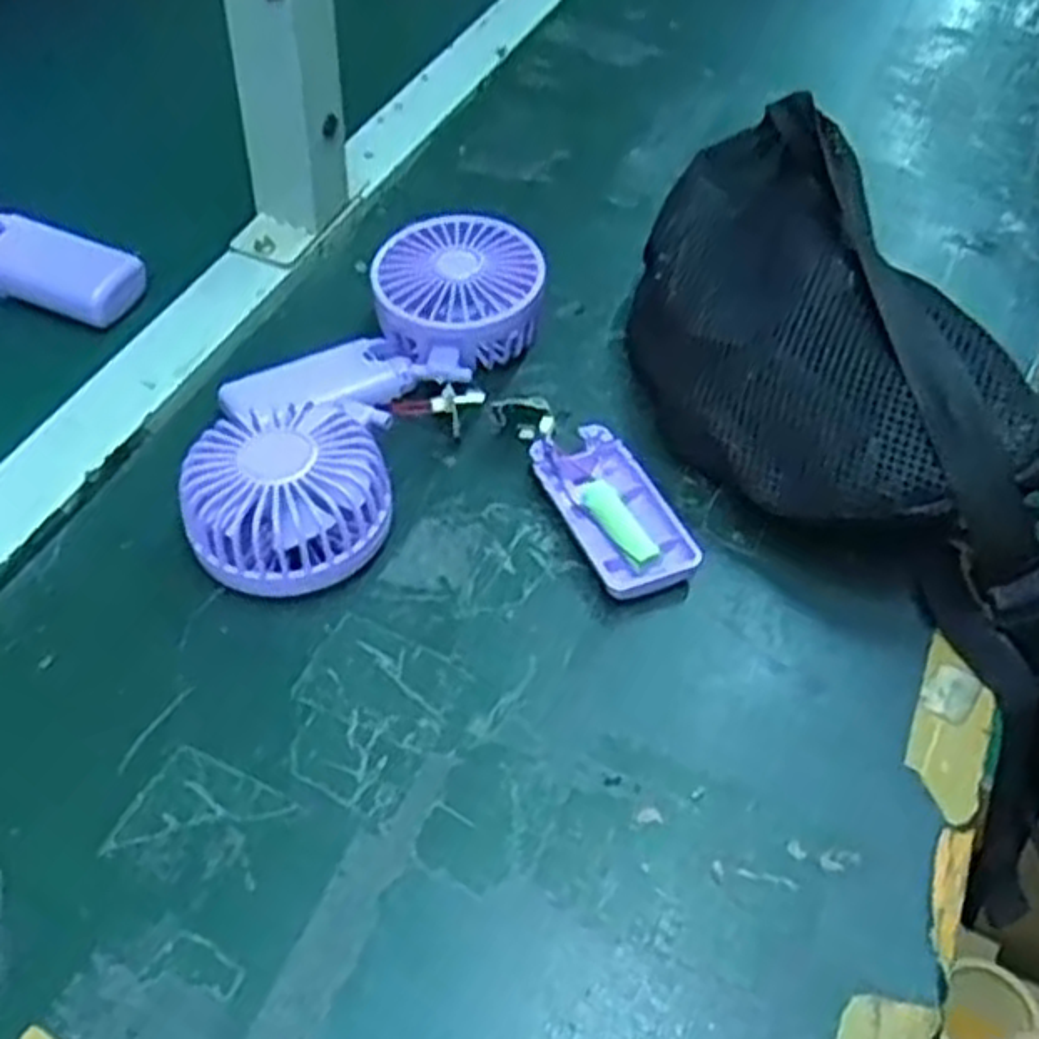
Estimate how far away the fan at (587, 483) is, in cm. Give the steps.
Edge pixels: (423, 218), (626, 600)
Real span ≈ 20.4 cm
Span in the image = sqrt((626 - 423)^2 + (600 - 218)^2) = 433 px
Focal length ≈ 1060 px
Depth = focal length * real span / span in the image = 1060 * 20.4 / 433 = 49.9 cm
